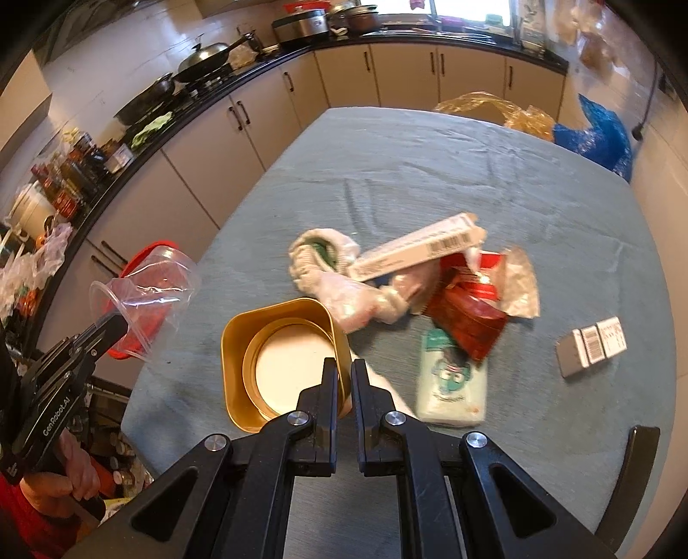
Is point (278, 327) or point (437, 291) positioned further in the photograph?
point (437, 291)

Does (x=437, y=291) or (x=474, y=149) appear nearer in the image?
(x=437, y=291)

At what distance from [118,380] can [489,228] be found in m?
1.18

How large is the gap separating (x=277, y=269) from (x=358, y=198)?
0.447ft

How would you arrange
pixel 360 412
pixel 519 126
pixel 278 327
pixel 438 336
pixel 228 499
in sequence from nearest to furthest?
pixel 228 499, pixel 360 412, pixel 278 327, pixel 438 336, pixel 519 126

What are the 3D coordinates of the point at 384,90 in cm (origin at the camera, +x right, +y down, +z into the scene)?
(27.3, -122.0, 119.9)

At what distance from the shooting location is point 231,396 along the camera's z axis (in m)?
0.12

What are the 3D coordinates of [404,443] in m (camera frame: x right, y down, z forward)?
(0.019, 0.043, 0.067)

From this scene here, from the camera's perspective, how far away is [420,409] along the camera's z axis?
177 mm

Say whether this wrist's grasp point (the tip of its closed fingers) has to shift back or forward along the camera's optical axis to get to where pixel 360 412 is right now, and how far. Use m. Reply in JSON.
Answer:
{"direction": "back", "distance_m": 0.045}

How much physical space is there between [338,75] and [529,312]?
1.70m

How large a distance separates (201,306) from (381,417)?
270 mm

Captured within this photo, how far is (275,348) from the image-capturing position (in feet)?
0.47

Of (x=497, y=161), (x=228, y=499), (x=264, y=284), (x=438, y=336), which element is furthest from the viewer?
(x=497, y=161)

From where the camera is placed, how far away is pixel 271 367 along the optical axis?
0.14 metres

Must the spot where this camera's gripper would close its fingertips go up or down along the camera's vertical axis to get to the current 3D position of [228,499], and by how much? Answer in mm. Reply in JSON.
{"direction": "down", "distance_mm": 21}

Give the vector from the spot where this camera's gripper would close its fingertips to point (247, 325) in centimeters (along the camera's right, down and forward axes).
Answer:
(-5.1, -2.0, 0.8)

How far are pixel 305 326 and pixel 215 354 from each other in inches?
6.25

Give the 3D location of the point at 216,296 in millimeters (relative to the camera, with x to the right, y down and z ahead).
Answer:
(-143, 0, 286)

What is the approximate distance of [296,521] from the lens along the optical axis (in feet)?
0.53

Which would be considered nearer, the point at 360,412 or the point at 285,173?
the point at 360,412

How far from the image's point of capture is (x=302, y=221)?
0.32 meters

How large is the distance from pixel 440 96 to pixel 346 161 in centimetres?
129.9

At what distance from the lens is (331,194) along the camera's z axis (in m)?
0.33

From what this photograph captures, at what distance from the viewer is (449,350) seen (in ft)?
0.64

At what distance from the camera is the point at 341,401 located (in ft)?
0.38

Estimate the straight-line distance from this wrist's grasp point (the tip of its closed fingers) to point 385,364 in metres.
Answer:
0.10
